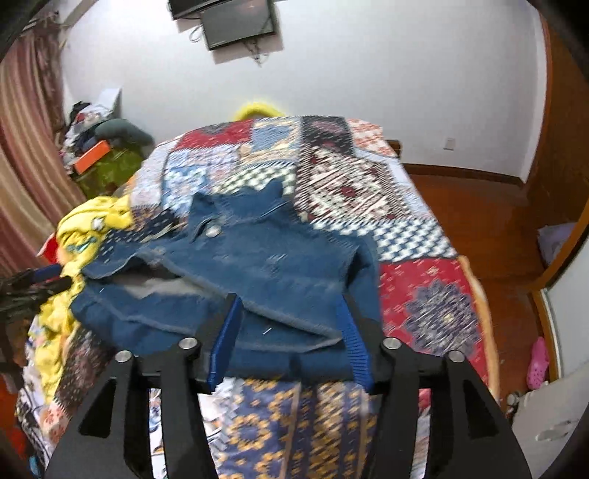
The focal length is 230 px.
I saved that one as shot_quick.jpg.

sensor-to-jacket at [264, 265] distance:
27 cm
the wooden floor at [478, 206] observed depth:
104 cm
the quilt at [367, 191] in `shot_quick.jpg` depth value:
44 cm
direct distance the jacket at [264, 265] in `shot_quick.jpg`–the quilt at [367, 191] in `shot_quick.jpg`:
29 cm
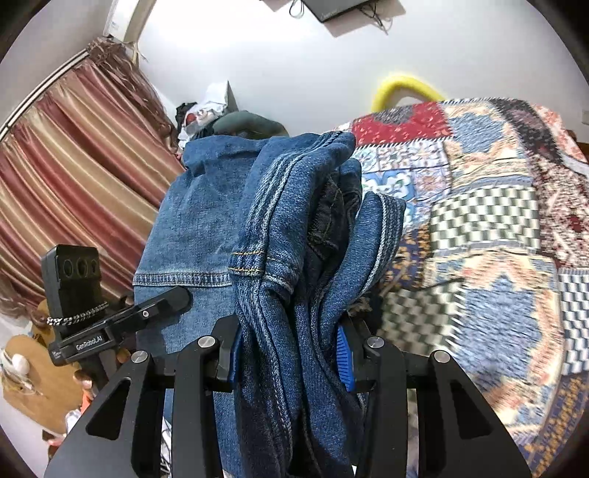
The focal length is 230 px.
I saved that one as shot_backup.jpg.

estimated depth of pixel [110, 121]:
117 cm
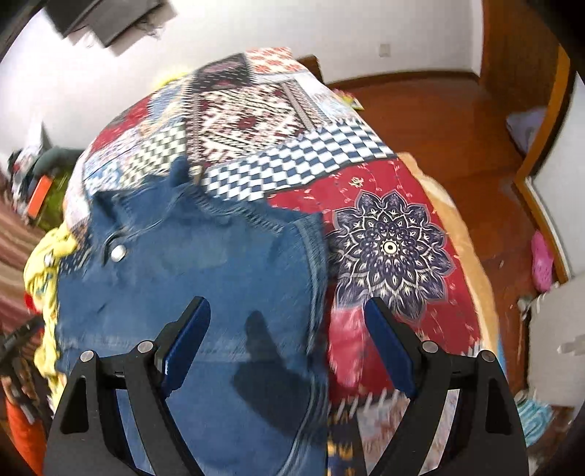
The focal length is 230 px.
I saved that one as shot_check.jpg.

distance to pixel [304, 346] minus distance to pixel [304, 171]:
-11 cm
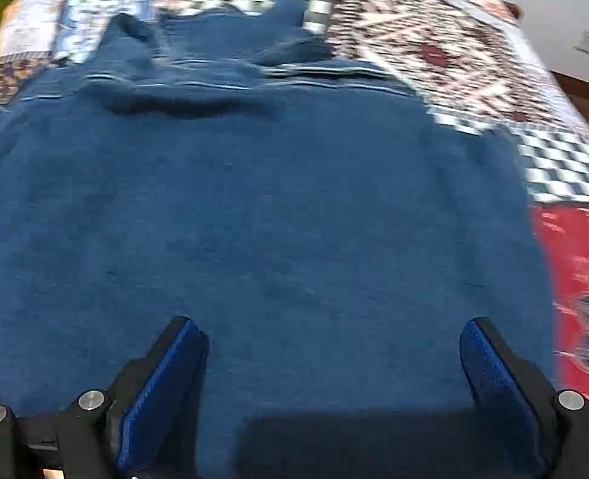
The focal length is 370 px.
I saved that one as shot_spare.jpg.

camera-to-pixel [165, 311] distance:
12 cm
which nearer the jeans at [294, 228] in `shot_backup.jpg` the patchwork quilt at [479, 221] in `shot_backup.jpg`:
The jeans
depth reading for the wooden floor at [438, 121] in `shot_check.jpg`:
86 cm
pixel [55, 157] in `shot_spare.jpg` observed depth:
15 cm
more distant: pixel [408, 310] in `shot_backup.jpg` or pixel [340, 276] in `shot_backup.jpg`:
Pixel [408, 310] in `shot_backup.jpg`
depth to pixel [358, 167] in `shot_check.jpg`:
22 cm
